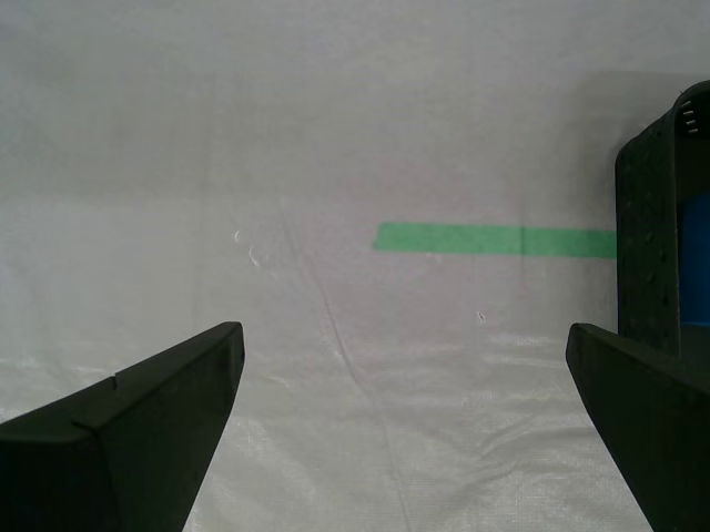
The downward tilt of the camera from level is 83°.
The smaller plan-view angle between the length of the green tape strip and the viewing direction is 84°.
